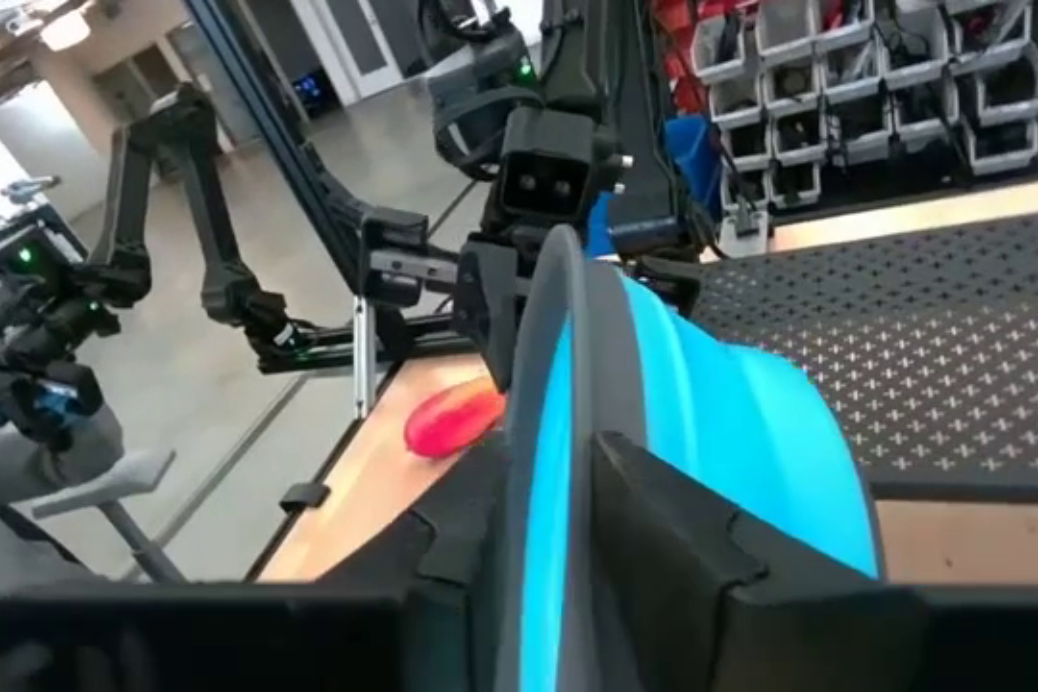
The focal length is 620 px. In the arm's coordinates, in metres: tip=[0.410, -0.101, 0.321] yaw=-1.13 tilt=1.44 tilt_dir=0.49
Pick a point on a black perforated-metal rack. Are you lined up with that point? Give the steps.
Black perforated-metal rack: pixel (935, 323)
Spot straight below the gripper: below the picture
Gap right in the picture ~ 0.207 m
Gap up in the picture ~ 0.242 m
Picture right, in the arm's axes = (cos(yaw), sin(yaw)) = (cos(-1.13), sin(-1.13)) = (0.427, -0.904)
Picture up, in the arm's axes = (-sin(yaw), cos(yaw)) = (0.904, 0.427)
Move = gap right * picture right + gap up * picture up = 0.207 * (0.427, -0.904) + 0.242 * (0.904, 0.427) = (0.307, -0.084) m
Target = tip + move = (0.410, -0.101) + (0.307, -0.084) = (0.717, -0.185) m
Length of the move = sqrt(0.307**2 + (-0.084)**2) = 0.318 m
Lined up (within 0.02 m)? 0.318 >= 0.02, so no
